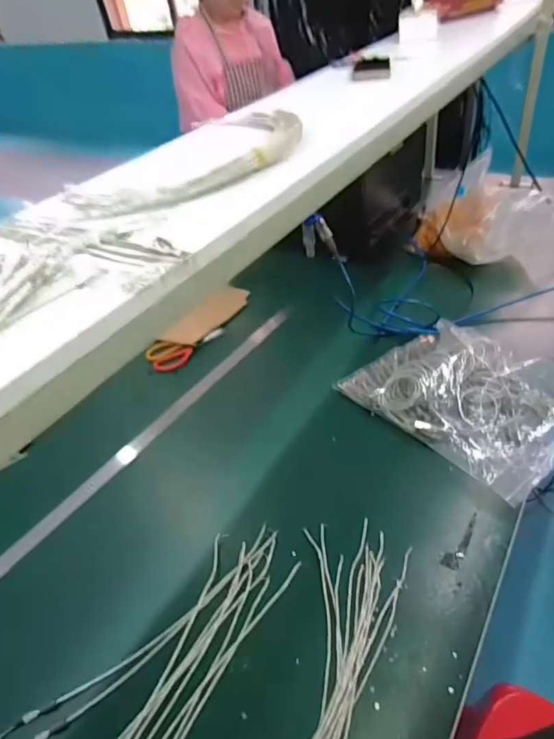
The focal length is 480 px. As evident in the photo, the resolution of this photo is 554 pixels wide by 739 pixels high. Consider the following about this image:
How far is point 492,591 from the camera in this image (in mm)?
637

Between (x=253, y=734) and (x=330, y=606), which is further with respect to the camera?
(x=330, y=606)

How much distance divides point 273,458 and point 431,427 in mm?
358

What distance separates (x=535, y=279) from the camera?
1397 mm

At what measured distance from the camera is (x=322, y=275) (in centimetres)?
105.7

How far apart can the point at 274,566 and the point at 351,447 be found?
29.3cm

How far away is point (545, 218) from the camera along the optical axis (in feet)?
4.305

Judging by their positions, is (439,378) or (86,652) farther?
(439,378)

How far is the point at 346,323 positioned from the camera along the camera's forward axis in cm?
106.4

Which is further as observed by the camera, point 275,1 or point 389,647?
point 275,1

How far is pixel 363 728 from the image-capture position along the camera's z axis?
530 mm

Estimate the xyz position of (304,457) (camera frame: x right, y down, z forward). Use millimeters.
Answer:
(58, 181, 935)

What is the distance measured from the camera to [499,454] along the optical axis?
81.8cm

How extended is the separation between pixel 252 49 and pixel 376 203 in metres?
0.810

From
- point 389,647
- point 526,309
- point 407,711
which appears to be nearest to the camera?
point 407,711

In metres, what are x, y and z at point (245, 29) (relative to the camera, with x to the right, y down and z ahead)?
(-0.087, -1.147, 1.934)

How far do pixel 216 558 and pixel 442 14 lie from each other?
152.6cm

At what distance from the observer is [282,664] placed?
2.021 feet

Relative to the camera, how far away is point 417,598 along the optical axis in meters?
0.647

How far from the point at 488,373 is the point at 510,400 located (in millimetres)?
69

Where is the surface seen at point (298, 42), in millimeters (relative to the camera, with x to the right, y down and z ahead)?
(120, -1381, 2381)

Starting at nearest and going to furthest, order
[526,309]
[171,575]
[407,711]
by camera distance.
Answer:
[407,711] < [171,575] < [526,309]

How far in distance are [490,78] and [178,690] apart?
196.0 centimetres
